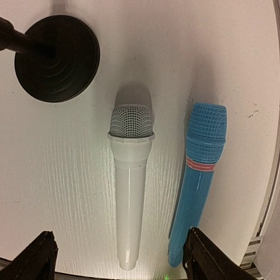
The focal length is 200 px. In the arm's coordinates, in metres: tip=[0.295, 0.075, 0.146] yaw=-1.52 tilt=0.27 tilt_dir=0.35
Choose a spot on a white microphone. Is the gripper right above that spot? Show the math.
White microphone: pixel (130, 193)
Where the gripper would land: (128, 168)
Gap right in the picture ≈ 0.003 m
Gap up in the picture ≈ -0.031 m
Picture right, in the arm's axes = (cos(yaw), sin(yaw)) = (cos(-1.52), sin(-1.52)) = (0.051, -0.999)
Picture up, in the arm's axes = (-sin(yaw), cos(yaw)) = (0.999, 0.051)
Move = gap right × picture right + gap up × picture up = 0.003 × (0.051, -0.999) + (-0.031) × (0.999, 0.051) = (-0.031, -0.005) m
New position = tip + move = (0.295, 0.075) + (-0.031, -0.005) = (0.264, 0.070) m
Distance to move = √((-0.031)² + (-0.005)²) = 0.031 m
Lined up (within 0.02 m)? 0.031 ≥ 0.02, so no
